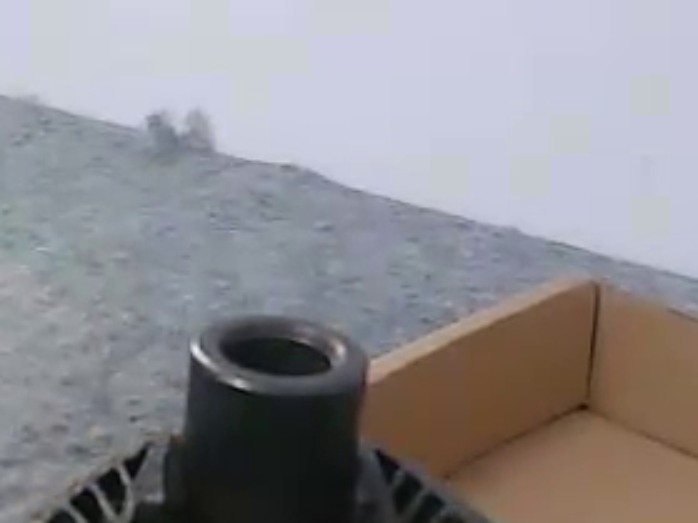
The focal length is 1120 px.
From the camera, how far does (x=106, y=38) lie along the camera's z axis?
1.792ft

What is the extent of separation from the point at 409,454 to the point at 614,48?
0.218 meters

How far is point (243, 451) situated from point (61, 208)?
34.9 centimetres

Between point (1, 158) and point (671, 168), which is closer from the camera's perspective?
point (671, 168)

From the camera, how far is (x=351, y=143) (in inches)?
19.47

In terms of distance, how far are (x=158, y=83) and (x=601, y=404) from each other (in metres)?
0.297

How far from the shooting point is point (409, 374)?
10.44 inches

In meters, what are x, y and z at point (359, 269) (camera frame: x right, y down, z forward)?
(0.004, 0.003, 0.413)

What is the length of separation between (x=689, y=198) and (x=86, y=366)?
0.234 m

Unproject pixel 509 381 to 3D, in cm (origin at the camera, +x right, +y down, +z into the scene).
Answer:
(4.2, 3.2, 29.7)

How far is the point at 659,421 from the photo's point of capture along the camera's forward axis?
12.27 inches

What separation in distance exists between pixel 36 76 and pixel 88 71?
3.7 centimetres

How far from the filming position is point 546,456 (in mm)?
304

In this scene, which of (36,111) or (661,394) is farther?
(36,111)

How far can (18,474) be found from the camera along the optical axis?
0.917 ft

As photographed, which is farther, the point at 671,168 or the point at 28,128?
the point at 28,128

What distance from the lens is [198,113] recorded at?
0.531 metres

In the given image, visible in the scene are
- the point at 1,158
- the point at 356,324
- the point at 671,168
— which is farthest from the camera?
the point at 1,158

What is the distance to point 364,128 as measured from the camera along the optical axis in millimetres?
490

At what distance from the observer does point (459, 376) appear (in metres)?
0.280

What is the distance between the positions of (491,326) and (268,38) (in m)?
0.256

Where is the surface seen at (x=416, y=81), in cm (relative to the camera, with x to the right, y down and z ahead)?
(2.8, -7.6, 47.2)

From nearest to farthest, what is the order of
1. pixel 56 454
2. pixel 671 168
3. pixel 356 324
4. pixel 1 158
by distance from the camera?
pixel 56 454
pixel 356 324
pixel 671 168
pixel 1 158
